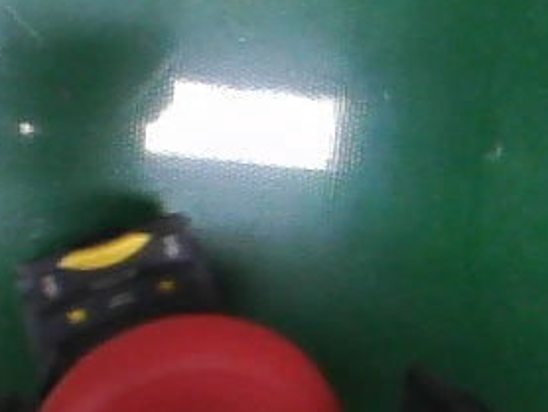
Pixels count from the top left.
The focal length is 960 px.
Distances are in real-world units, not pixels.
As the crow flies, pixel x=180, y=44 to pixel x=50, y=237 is 4.5 cm.
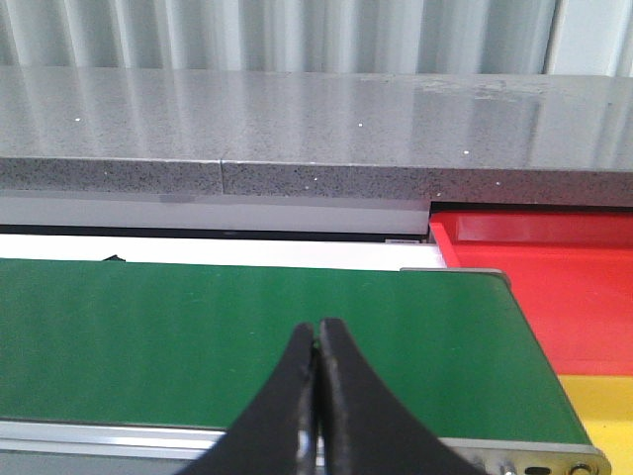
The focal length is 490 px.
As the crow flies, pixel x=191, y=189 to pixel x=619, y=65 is 88.4 cm.
